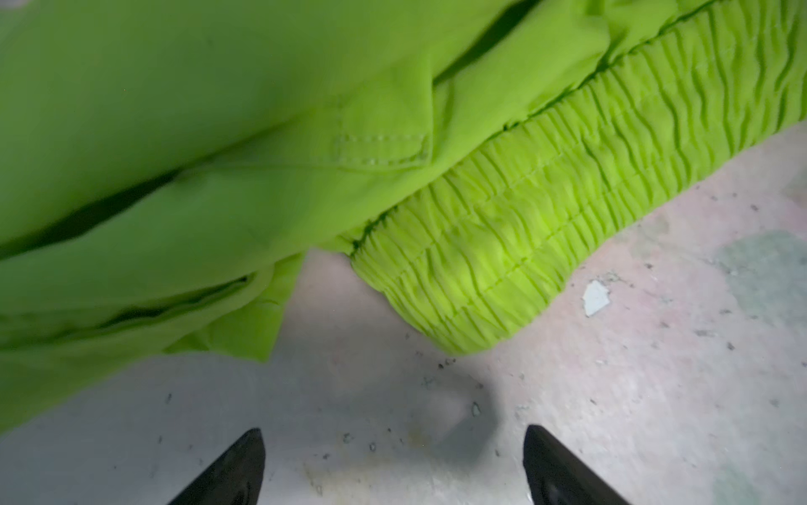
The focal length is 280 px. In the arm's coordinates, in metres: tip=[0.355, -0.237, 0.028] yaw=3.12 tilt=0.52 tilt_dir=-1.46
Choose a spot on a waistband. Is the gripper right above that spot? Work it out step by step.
Waistband: pixel (545, 209)
Where the gripper would land: (394, 413)
Offset right in the image ≈ 0.051 m
Offset up in the image ≈ 0.069 m
Image right, in the arm's axes = (cos(yaw), sin(yaw)) = (cos(3.12), sin(3.12)) = (-1.000, 0.022)
Image up, in the arm's axes = (-sin(yaw), cos(yaw)) = (-0.022, -1.000)
Move = offset right * image right + offset up * image up = 0.051 * (-1.000, 0.022) + 0.069 * (-0.022, -1.000) = (-0.053, -0.068) m
Goal = tip + move = (0.355, -0.237) + (-0.053, -0.068) = (0.302, -0.305) m
Length of the move = sqrt((-0.053)^2 + (-0.068)^2) = 0.086 m
Lined up (within 0.02 m)? 0.086 >= 0.02, so no
